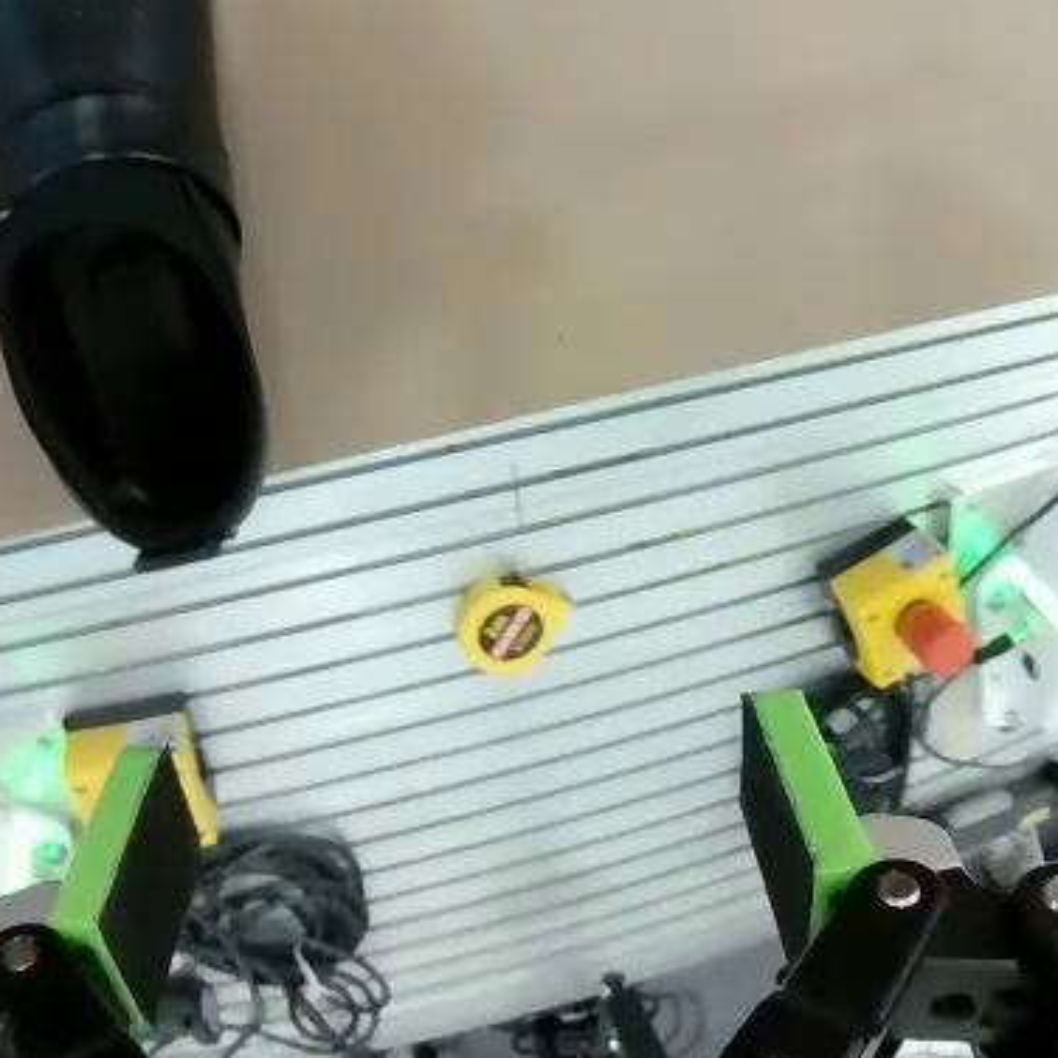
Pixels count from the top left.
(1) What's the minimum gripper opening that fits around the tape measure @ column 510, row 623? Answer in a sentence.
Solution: Measured across, the tape measure @ column 510, row 623 comes to 6.3 centimeters.
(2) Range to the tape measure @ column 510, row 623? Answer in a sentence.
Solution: The camera sees the tape measure @ column 510, row 623 at a depth of 58.8 centimeters.
